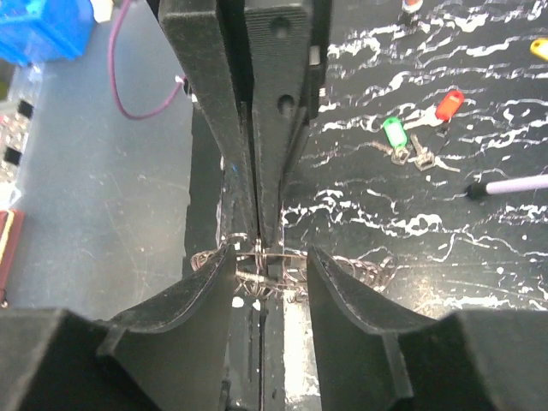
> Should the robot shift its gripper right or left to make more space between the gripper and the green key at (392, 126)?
Left.
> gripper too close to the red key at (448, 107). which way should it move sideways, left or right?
Left.
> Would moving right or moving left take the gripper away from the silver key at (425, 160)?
Left.
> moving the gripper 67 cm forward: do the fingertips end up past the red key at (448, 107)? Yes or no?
Yes.
